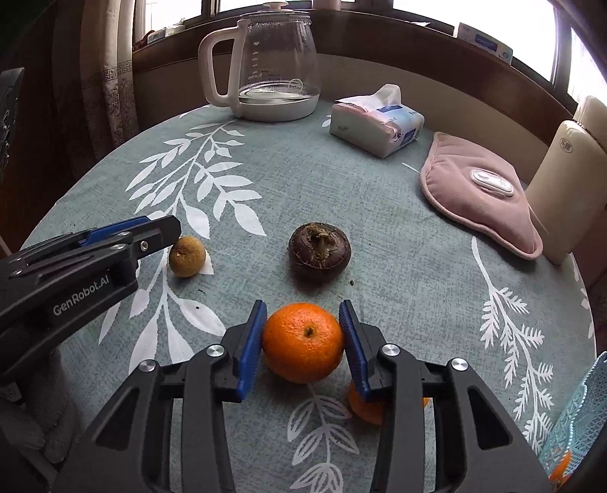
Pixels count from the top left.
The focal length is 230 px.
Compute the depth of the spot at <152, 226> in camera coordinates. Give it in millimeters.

About 115 millimeters

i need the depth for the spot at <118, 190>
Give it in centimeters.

About 19.8 centimeters

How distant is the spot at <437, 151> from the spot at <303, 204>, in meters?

About 0.213 meters

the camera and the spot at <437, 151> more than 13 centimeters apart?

Yes

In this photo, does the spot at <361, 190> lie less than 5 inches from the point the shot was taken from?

No

